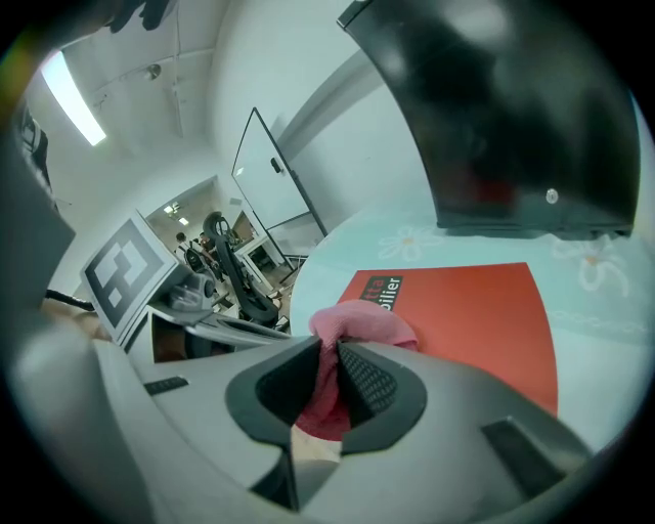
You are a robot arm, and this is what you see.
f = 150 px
- farther from viewpoint point 311,177 vs point 347,180: point 311,177
- camera proximity point 370,184 vs point 230,180: point 370,184
- point 201,331 depth value: 3.1 inches
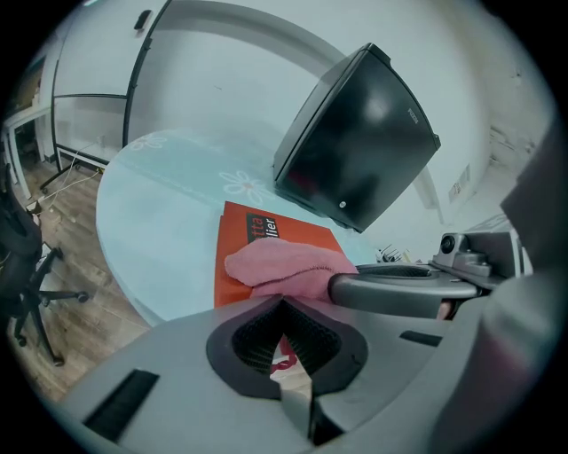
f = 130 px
- farther from viewpoint point 366,206 vs point 330,245: point 366,206
- camera proximity point 390,174 vs point 358,226: point 390,174
- point 366,205 depth value: 16.0 inches
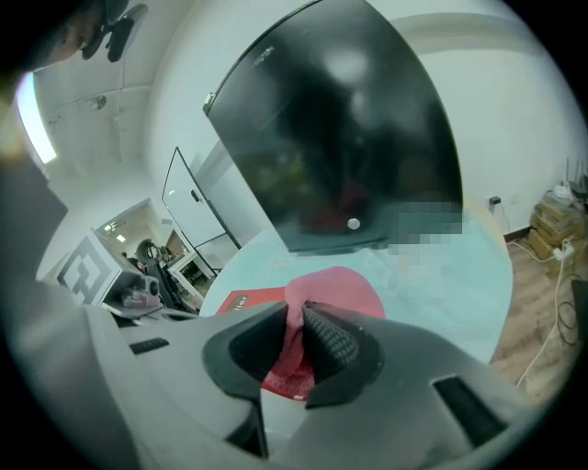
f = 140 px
- farther from viewpoint point 226,163 vs point 254,299: point 226,163
- camera proximity point 360,112 vs point 179,207: point 360,112
- point 212,209 depth value: 41.4 inches
